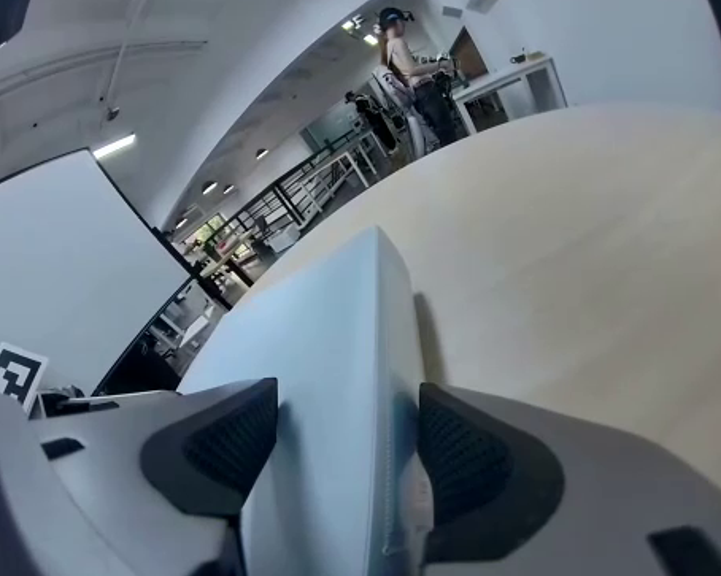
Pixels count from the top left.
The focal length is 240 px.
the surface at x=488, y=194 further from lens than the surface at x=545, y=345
yes
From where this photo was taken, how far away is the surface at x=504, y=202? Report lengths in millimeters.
255
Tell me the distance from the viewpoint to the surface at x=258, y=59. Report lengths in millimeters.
2170
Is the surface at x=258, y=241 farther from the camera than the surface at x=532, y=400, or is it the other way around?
surface at x=258, y=241
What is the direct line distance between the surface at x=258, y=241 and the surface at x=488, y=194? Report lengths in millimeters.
4396
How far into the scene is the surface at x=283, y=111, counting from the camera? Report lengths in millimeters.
4148
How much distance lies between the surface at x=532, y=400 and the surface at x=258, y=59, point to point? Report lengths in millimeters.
3924
